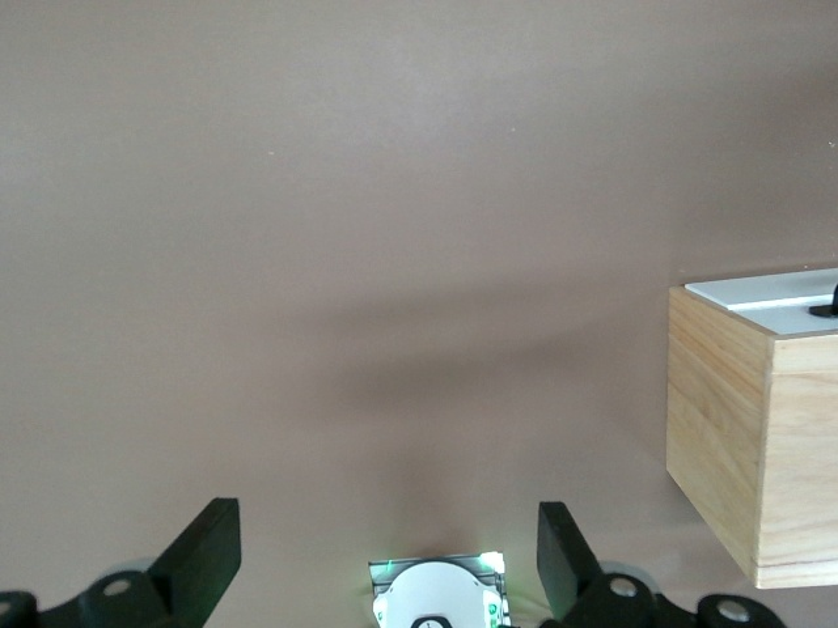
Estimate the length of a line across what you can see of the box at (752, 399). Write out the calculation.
Real span ≈ 31.8 cm
Opposite edges: (752, 278), (752, 580)
Apparent span = 580 - 278 = 302 px
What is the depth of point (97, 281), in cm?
63.2
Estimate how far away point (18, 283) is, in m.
0.635
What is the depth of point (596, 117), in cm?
56.3
